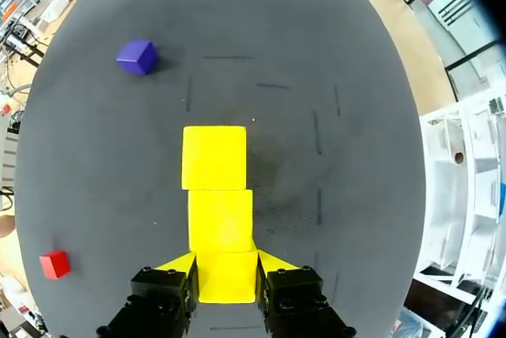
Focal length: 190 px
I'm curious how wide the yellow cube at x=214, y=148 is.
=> 3.0 centimetres.
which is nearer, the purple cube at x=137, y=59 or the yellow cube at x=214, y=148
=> The yellow cube.
